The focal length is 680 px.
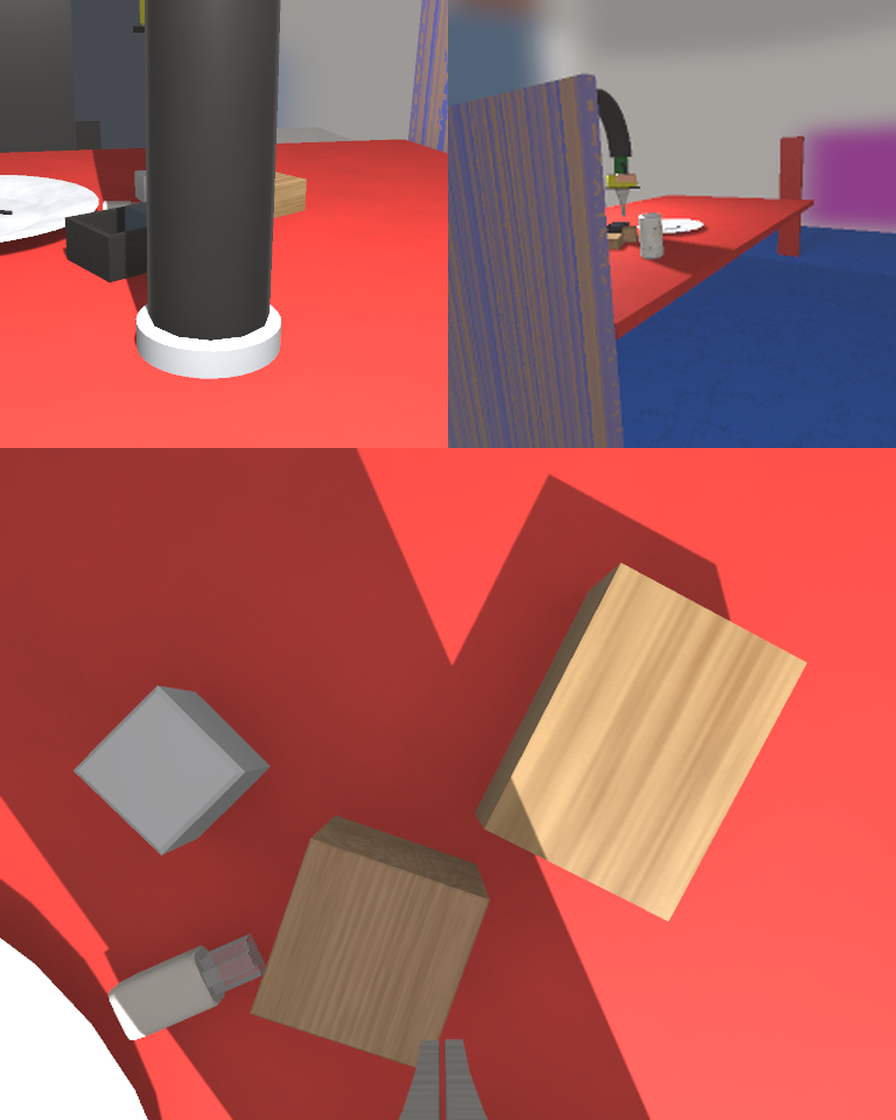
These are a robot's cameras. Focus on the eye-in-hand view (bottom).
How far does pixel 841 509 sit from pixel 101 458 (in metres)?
0.218

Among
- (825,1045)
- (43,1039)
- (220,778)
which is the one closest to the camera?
(220,778)

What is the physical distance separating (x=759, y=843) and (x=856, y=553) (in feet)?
0.301

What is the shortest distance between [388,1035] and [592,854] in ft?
0.222

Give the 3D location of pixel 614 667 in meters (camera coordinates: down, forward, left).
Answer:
(-0.029, 0.170, -0.042)

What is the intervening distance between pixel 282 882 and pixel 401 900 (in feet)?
0.195

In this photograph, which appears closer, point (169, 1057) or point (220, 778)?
point (220, 778)

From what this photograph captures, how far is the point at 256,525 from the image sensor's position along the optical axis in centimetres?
19.7

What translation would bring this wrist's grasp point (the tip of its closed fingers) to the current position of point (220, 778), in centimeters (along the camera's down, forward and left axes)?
(-5.5, 4.8, 5.7)

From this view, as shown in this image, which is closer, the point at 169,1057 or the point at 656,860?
the point at 656,860

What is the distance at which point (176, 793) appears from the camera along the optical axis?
17.2cm

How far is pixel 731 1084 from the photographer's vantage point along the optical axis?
21.5cm

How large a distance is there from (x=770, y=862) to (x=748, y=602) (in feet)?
0.261

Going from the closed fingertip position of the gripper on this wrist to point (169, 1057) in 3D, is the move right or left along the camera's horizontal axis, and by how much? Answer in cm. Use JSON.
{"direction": "left", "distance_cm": 8.5}

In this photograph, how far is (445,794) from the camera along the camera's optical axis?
8.08 inches

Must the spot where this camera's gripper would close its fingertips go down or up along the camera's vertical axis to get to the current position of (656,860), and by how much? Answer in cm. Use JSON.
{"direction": "up", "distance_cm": 3.4}

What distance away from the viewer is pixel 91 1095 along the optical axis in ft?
0.637

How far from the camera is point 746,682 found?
172 mm

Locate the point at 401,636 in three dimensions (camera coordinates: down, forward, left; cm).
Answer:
(-4.4, 20.1, 1.4)

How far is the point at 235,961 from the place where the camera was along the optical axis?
19.5 cm

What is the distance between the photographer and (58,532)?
0.196 metres

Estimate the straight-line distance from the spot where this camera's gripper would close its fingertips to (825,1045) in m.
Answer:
0.154

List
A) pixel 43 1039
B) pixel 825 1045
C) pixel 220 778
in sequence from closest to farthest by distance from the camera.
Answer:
pixel 220 778 < pixel 43 1039 < pixel 825 1045

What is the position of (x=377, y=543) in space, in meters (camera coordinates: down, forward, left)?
(-0.071, 0.199, 0.021)

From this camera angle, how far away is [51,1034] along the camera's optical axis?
0.631ft

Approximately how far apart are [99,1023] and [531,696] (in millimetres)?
165
